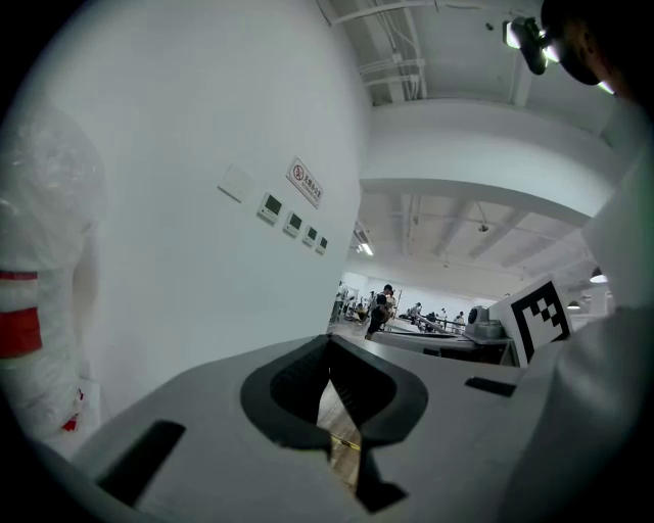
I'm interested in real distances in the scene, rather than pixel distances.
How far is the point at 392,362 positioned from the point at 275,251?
0.579 metres

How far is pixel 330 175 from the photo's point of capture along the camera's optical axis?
82.3 centimetres

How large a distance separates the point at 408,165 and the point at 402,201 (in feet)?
7.865

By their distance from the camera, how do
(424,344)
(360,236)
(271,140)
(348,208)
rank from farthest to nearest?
1. (360,236)
2. (348,208)
3. (271,140)
4. (424,344)

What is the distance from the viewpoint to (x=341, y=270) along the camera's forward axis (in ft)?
3.844

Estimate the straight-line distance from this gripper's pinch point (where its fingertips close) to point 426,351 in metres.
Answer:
0.079

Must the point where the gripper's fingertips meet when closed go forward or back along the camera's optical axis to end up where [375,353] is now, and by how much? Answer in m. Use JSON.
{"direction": "back", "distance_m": 0.031}

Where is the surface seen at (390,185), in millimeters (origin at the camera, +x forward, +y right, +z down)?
(1169, 543, -639)

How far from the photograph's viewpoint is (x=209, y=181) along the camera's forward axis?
0.330m

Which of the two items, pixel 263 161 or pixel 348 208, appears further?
pixel 348 208

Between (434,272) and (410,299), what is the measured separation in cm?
125.2

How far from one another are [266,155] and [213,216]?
28.2 cm

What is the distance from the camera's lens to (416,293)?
190.82 inches

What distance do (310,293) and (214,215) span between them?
0.617 meters

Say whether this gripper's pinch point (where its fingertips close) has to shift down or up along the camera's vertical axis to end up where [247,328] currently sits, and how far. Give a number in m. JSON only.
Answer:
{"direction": "down", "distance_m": 0.200}

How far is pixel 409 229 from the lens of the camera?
4.001 m

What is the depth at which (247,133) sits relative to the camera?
376 mm

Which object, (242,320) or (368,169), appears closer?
(242,320)

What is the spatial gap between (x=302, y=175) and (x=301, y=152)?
10.3 centimetres

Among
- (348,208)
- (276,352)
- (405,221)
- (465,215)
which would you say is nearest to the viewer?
(276,352)

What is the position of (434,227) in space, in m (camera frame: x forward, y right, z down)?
(3.521, 2.843, -0.889)

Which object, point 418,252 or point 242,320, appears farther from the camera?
point 418,252

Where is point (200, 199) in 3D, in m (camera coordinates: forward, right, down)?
(0.323, -0.328, -0.161)

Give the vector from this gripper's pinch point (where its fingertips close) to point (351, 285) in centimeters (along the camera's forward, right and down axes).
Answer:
(501.9, 82.4, 77.5)

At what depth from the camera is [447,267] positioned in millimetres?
4379

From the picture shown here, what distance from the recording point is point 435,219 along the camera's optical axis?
3.221 meters

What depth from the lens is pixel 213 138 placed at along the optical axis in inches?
11.67
